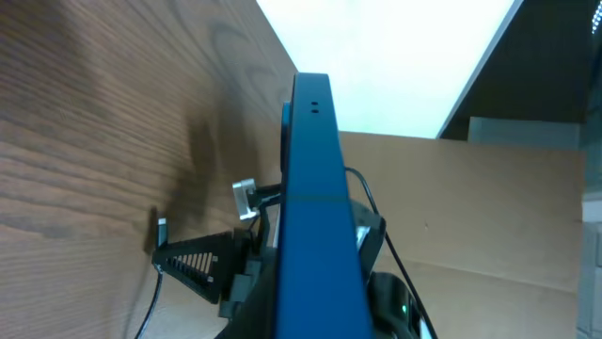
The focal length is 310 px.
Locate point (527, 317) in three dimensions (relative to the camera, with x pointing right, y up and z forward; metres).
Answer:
(0.631, -0.417, 0.854)

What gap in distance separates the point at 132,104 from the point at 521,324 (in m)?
1.084

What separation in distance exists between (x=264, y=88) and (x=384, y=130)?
61.3 centimetres

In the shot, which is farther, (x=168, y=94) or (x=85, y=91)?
(x=168, y=94)

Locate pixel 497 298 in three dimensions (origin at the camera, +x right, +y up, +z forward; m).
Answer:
(0.565, -0.376, 0.883)

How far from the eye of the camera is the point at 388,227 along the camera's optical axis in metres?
1.013

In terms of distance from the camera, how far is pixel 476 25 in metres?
0.454

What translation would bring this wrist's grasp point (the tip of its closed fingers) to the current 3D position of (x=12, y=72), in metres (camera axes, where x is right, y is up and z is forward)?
(-0.180, 0.094, 0.093)

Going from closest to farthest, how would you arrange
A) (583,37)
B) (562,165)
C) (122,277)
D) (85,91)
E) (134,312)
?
(85,91) → (122,277) → (134,312) → (583,37) → (562,165)

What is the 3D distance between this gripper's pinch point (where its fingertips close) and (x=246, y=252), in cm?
23.2

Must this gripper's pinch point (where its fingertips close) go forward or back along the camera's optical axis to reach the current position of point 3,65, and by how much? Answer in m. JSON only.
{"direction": "forward", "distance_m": 0.088}

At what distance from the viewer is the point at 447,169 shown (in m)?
0.998

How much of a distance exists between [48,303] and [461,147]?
1.065 m

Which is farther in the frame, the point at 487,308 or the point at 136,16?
the point at 487,308

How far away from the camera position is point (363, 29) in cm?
49.4

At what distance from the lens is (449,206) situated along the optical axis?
0.972m

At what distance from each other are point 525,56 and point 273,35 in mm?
689

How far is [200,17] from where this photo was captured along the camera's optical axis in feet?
1.141

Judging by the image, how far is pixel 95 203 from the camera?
25.3cm

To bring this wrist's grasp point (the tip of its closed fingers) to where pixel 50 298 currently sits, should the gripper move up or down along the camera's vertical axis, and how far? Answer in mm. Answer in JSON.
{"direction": "down", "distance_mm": 63}

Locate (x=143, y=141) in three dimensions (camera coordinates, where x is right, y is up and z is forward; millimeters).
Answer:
(-154, 27, 293)

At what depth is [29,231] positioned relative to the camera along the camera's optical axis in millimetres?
208

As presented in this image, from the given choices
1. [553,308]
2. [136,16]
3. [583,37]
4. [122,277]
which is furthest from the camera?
[553,308]

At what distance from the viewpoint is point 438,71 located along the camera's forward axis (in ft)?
1.973

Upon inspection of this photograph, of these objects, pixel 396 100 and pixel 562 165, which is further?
pixel 562 165

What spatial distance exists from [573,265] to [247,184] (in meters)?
0.994

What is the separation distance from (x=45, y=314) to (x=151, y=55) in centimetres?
23.1
